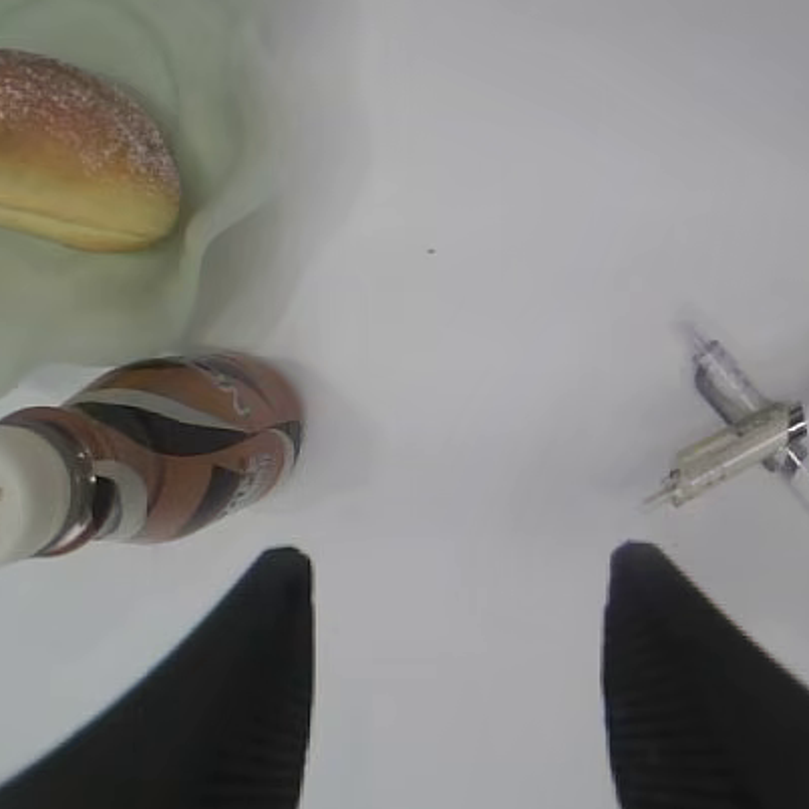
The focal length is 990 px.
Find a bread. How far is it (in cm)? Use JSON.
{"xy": [9, 137], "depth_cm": 32.6}
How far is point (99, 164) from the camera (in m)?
0.33
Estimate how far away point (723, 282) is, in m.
0.35
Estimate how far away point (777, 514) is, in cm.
35.1
